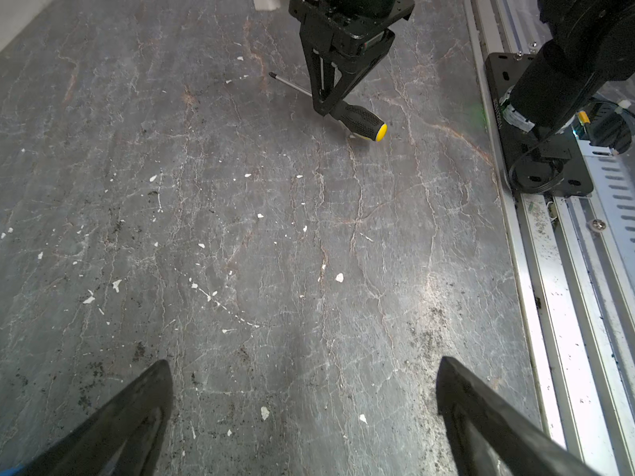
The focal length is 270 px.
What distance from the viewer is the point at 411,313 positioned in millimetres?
230

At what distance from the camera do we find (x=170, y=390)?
0.095 metres

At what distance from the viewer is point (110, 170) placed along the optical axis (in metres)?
0.290

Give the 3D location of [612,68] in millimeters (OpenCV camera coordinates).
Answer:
(240, -129, 224)

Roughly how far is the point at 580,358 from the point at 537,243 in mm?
92

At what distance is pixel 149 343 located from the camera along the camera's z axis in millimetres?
218

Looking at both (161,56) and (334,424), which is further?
(161,56)

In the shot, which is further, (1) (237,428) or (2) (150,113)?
(2) (150,113)

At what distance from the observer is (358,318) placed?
227 millimetres

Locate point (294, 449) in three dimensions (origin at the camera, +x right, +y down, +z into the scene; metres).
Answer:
(-0.017, 0.139, 0.192)

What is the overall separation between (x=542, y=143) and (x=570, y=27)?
0.107m

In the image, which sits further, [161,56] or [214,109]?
[161,56]

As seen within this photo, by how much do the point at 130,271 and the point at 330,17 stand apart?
267 millimetres

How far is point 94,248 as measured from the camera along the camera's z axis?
0.252 metres

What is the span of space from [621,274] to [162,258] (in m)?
0.416

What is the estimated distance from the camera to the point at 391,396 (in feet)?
0.675

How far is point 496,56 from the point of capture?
0.354 metres

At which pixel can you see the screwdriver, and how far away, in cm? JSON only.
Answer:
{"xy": [361, 119], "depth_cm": 27.3}
